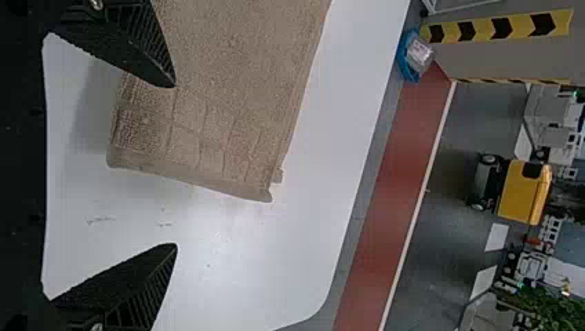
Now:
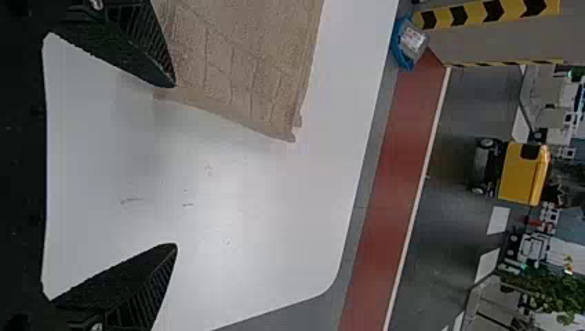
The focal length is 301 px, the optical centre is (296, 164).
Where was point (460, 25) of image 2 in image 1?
[467, 41]
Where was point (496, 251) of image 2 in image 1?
[493, 268]
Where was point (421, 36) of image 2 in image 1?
[428, 50]
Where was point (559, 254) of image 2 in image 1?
[557, 275]
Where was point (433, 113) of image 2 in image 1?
[436, 127]
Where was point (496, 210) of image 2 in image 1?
[495, 227]
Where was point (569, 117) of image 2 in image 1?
[572, 138]
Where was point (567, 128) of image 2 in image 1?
[570, 149]
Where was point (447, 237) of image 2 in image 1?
[444, 252]
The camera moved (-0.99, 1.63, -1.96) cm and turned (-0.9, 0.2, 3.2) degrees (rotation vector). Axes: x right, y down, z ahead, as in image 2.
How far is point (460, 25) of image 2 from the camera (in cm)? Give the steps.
Match in image 1: (467, 41)
Lens distortion: small
Without the rotation = (467, 41) rotated by (0.9, -0.2, -3.2) degrees = (459, 26)
Shift in x = 459 - 460 = -1 px, too small to triangulate
Depth by eye ≈ 191.4 cm
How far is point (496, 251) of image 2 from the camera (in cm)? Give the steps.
Match in image 1: (493, 268)
Lens distortion: small
Without the rotation = (493, 268) rotated by (0.9, -0.2, -3.2) degrees = (496, 251)
Shift in x = 496 - 496 = 0 px, too small to triangulate
Depth by eye ≈ 661.6 cm
